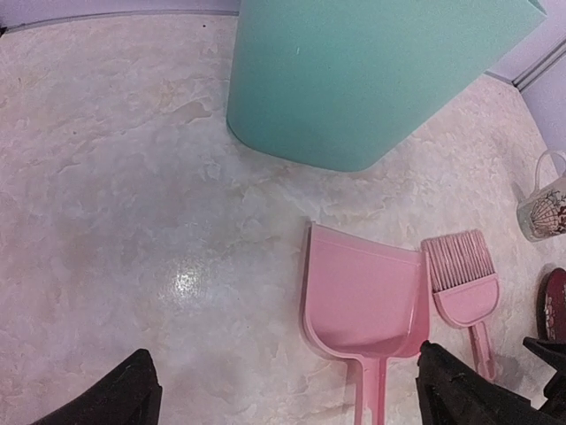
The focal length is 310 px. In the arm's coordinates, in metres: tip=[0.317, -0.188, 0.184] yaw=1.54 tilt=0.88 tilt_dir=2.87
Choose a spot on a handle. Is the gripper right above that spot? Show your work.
Handle: pixel (370, 391)
Going straight down, the gripper lands at: (231, 347)
Offset right in the image: about 0.115 m
Offset up in the image: about -0.045 m
Image right, in the arm's axes = (cos(yaw), sin(yaw)) = (cos(1.54), sin(1.54)) = (0.031, 1.000)
Image up, in the arm's axes = (-sin(yaw), cos(yaw)) = (-1.000, 0.031)
Move = offset right * image right + offset up * image up = 0.115 * (0.031, 1.000) + (-0.045) * (-1.000, 0.031) = (0.049, 0.114) m
Goal = tip + move = (0.317, -0.188) + (0.049, 0.114) = (0.366, -0.074) m
Distance to move = sqrt(0.049^2 + 0.114^2) = 0.124 m
Lined up (within 0.02 m)? 0.124 >= 0.02, so no
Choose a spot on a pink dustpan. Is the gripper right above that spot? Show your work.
Pink dustpan: pixel (368, 288)
Going straight down, the gripper lands at: (231, 347)
Offset right in the image: about 0.135 m
Offset up in the image: about 0.054 m
Image right, in the arm's axes = (cos(yaw), sin(yaw)) = (cos(1.54), sin(1.54)) = (0.031, 1.000)
Image up, in the arm's axes = (-sin(yaw), cos(yaw)) = (-1.000, 0.031)
Move = offset right * image right + offset up * image up = 0.135 * (0.031, 1.000) + 0.054 * (-1.000, 0.031) = (-0.050, 0.137) m
Goal = tip + move = (0.317, -0.188) + (-0.050, 0.137) = (0.267, -0.051) m
Distance to move = sqrt((-0.050)^2 + 0.137^2) = 0.146 m
Lined up (within 0.02 m)? 0.146 >= 0.02, so no
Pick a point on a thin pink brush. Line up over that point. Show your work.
Thin pink brush: pixel (462, 270)
Going straight down, the gripper lands at: (231, 347)
Offset right in the image: about 0.282 m
Offset up in the image: about 0.071 m
Image right, in the arm's axes = (cos(yaw), sin(yaw)) = (cos(1.54), sin(1.54)) = (0.031, 1.000)
Image up, in the arm's axes = (-sin(yaw), cos(yaw)) = (-1.000, 0.031)
Move = offset right * image right + offset up * image up = 0.282 * (0.031, 1.000) + 0.071 * (-1.000, 0.031) = (-0.062, 0.284) m
Goal = tip + move = (0.317, -0.188) + (-0.062, 0.284) = (0.255, 0.096) m
Distance to move = sqrt((-0.062)^2 + 0.284^2) = 0.291 m
Already lined up (within 0.02 m)? 0.291 >= 0.02, so no
